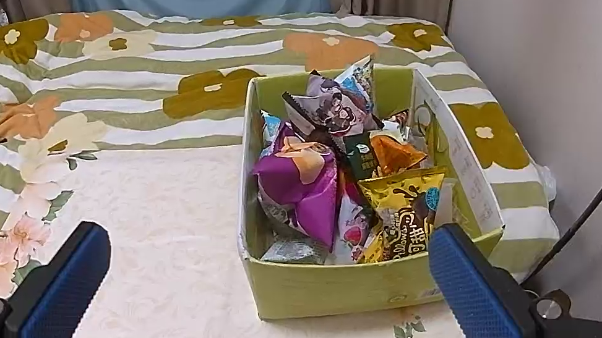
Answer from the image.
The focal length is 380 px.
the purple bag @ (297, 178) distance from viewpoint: 0.335m
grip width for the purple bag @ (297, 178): 0.079m
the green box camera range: 0.300m
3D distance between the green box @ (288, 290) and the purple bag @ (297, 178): 0.099m
